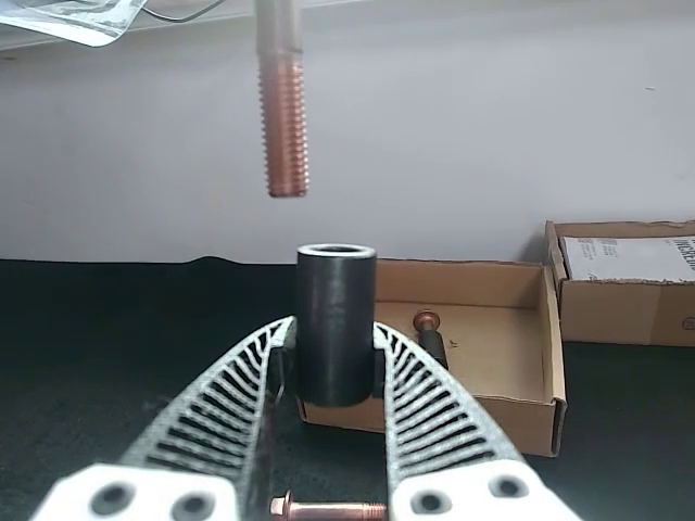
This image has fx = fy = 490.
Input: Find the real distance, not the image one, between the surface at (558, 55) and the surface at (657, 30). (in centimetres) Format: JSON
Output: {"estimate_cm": 7.0}
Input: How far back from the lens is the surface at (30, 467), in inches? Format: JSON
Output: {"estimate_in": 13.2}
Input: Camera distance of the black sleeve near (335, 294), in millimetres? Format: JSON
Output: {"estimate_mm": 114}
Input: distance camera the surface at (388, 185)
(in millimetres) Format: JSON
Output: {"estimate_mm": 481}
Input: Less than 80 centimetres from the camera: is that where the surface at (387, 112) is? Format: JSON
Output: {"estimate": true}
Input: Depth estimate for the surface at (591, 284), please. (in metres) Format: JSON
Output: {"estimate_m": 0.349}
